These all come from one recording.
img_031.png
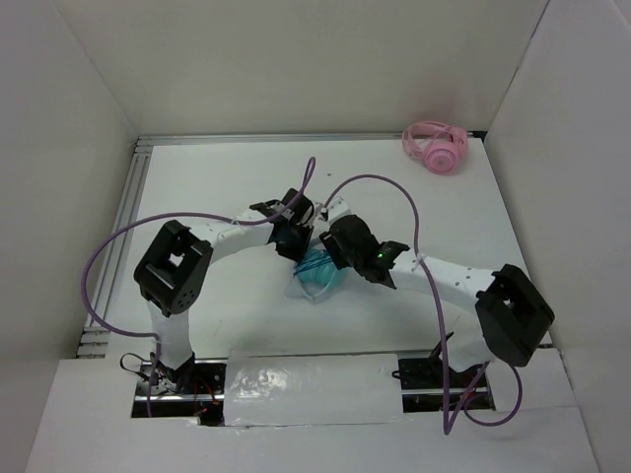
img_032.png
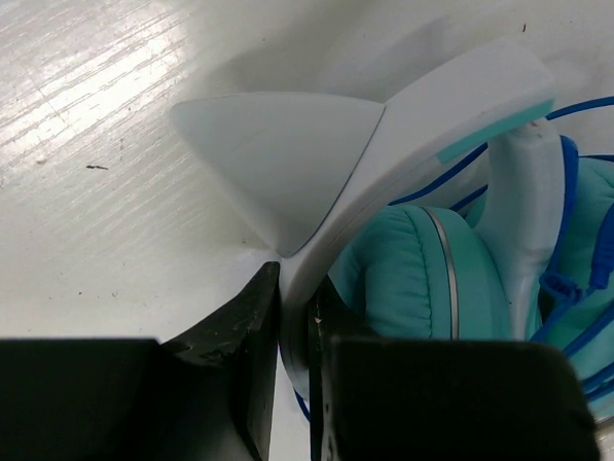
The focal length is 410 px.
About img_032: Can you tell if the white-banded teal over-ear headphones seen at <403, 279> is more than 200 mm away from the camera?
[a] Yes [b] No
[b] No

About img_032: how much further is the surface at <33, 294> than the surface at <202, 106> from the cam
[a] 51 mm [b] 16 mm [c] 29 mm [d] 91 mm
[a] 51 mm

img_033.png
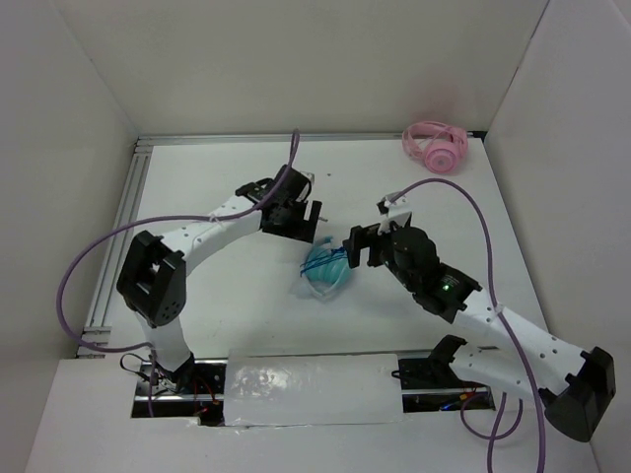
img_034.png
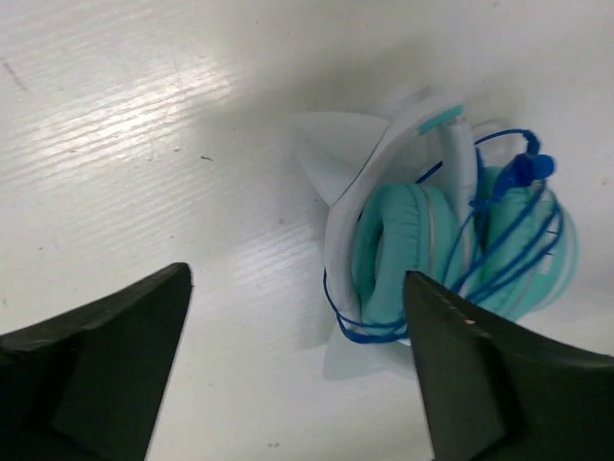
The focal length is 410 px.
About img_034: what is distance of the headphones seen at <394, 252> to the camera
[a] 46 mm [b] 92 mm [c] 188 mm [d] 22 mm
[c] 188 mm

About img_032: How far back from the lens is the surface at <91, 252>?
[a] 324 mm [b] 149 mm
[b] 149 mm

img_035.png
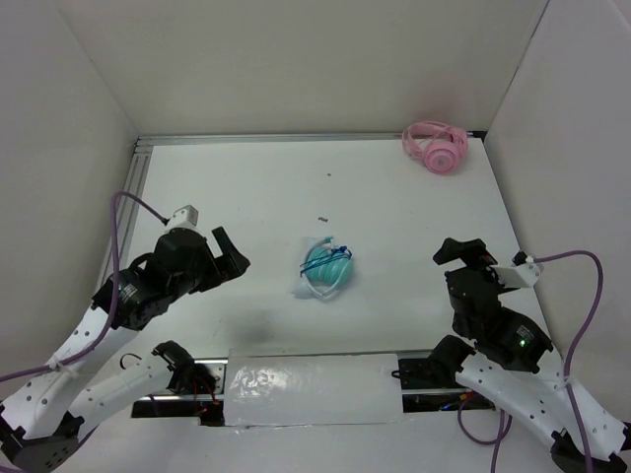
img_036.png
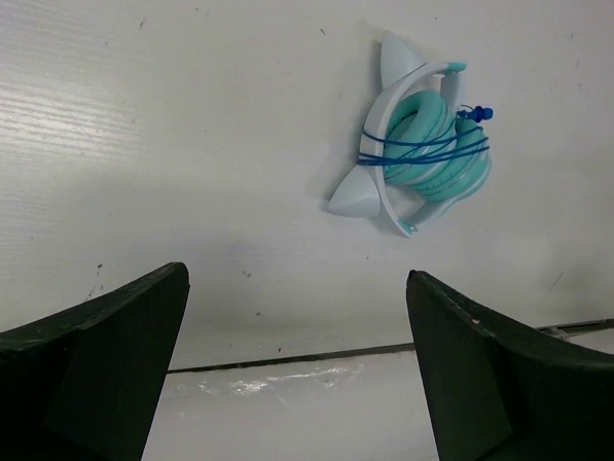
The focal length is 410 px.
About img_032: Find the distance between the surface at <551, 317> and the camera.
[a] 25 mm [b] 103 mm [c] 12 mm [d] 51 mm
[b] 103 mm

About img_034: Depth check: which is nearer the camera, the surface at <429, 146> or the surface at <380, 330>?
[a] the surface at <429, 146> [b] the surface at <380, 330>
[b] the surface at <380, 330>

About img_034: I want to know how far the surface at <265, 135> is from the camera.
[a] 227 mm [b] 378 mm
[a] 227 mm

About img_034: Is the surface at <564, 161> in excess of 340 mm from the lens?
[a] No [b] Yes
[a] No

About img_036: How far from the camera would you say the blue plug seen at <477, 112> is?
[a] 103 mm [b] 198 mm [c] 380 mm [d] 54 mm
[c] 380 mm

